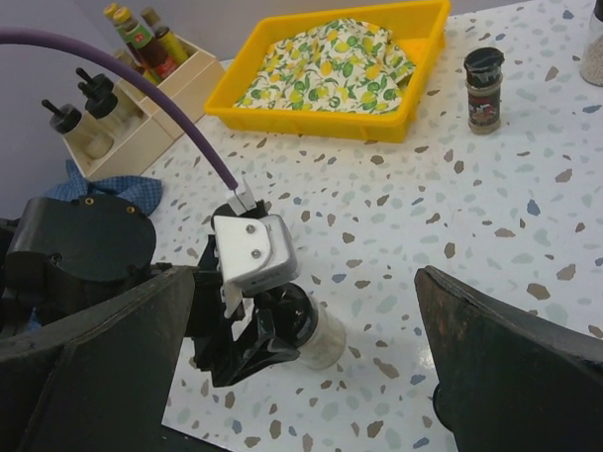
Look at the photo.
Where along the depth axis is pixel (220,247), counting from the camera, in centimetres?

around 25.0 cm

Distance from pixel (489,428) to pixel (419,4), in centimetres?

around 65.6 cm

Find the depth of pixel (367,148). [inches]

around 22.6 in

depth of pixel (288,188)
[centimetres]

around 59.8 cm

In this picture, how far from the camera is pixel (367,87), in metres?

around 0.590 m

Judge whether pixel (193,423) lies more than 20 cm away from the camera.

yes

